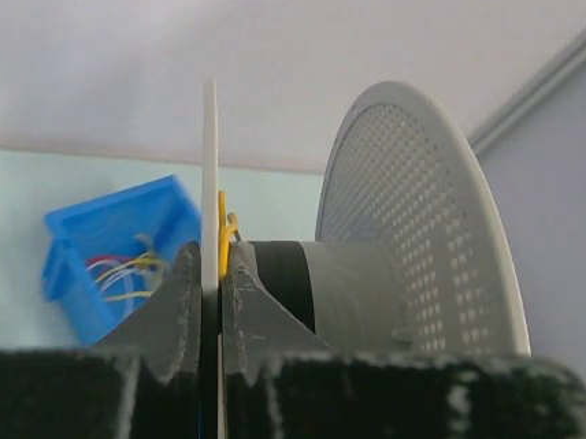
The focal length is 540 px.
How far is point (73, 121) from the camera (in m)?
0.652
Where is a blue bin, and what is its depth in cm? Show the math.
Pixel: (156, 209)
Opposite edges: (47, 297), (184, 190)
Size in the image = √((184 - 47)² + (297 - 190)²) = 174 px
Actual size ≈ 17.9 cm
Depth = focal length × actual size / size in the image = 540 × 17.9 / 174 = 55.6 cm
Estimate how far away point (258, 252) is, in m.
0.193
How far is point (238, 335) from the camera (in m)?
0.086
